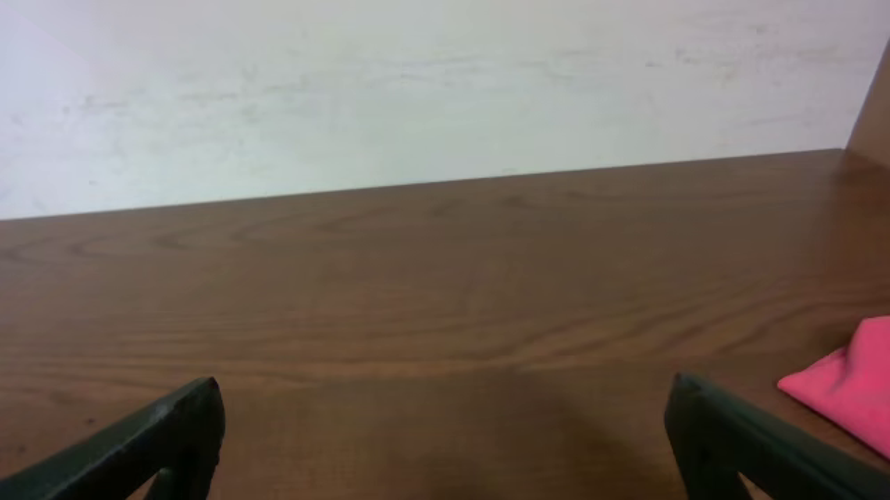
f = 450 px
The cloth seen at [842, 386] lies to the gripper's right.
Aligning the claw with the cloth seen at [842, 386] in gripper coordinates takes 0.233 m right and 0.110 m down.
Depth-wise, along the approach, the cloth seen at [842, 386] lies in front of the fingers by 0.133 m.
